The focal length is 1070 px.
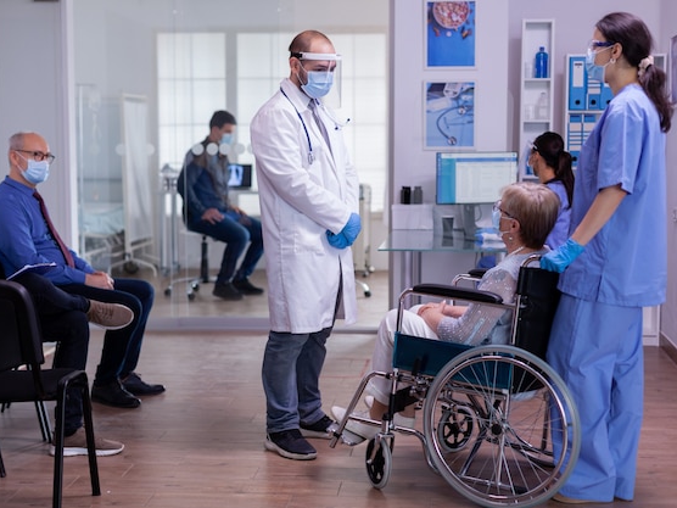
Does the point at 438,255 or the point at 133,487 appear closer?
the point at 133,487

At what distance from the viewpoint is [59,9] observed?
236 inches

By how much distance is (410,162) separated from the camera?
5.72 meters

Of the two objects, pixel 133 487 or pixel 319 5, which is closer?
pixel 133 487

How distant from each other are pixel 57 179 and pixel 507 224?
3.54 m

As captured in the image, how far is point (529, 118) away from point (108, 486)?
140 inches

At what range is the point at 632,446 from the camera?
126 inches

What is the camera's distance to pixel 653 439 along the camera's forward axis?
391cm

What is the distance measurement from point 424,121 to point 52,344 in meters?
2.34

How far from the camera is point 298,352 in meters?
3.70

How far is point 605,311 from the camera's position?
3.07 meters

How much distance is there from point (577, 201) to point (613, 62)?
0.41m

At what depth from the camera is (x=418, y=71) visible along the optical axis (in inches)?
223

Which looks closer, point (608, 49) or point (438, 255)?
point (608, 49)

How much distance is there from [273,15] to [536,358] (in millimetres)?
3614

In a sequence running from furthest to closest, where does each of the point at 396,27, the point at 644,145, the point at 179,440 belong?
the point at 396,27, the point at 179,440, the point at 644,145

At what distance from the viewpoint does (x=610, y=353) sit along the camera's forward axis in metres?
3.11

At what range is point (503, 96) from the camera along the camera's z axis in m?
5.65

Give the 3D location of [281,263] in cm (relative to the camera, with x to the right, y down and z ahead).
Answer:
(-19, 3, 359)

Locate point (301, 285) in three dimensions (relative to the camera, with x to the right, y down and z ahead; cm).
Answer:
(-12, 11, 358)

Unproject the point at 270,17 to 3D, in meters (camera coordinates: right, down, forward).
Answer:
(-0.38, -1.33, 6.03)

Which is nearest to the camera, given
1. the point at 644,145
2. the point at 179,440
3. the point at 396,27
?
the point at 644,145

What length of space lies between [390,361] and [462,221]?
2257mm
